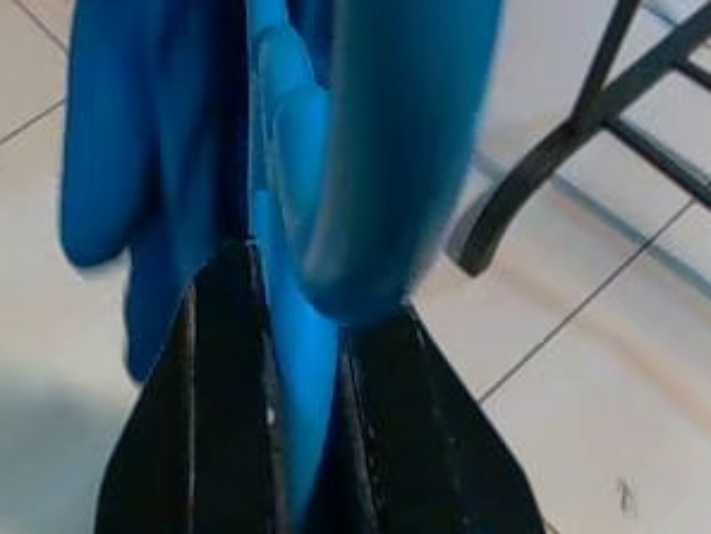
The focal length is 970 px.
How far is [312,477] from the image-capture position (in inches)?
2.94

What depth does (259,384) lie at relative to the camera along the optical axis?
0.074 metres

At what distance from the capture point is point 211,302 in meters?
0.078

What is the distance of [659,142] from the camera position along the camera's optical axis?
43.67 inches

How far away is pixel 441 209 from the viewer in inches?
2.69

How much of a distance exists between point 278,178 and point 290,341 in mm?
13

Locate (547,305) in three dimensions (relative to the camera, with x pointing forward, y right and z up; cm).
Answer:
(100.8, 18.3, -3.4)

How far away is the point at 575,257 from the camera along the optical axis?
103.7 centimetres

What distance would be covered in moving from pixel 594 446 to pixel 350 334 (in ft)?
2.964

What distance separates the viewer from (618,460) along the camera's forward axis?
3.090 feet

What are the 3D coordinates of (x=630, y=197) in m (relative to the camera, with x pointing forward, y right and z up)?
(1.074, 0.284, 0.077)

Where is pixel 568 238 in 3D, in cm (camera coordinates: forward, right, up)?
(104.7, 21.4, 3.3)

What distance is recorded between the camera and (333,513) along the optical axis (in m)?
0.075

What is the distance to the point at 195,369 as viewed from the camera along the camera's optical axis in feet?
0.243

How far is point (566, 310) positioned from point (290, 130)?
95.9 centimetres
